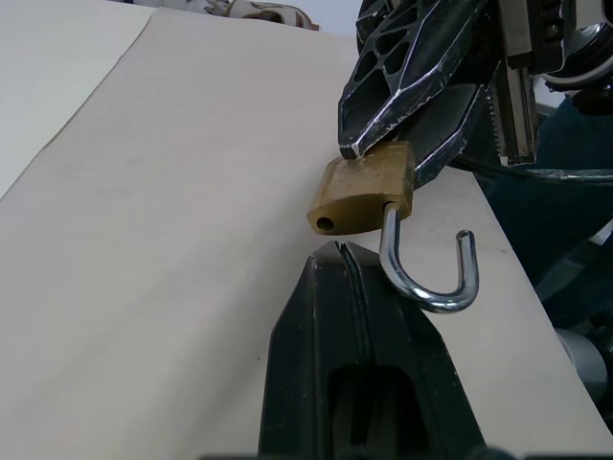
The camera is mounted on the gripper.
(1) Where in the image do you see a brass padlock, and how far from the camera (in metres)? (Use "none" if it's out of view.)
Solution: (x=364, y=196), 0.082 meters
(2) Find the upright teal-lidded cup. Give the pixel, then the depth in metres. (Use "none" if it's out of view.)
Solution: none
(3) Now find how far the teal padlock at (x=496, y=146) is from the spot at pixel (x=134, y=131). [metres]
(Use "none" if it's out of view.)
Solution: none
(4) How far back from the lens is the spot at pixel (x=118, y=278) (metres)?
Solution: 0.212 meters or so.
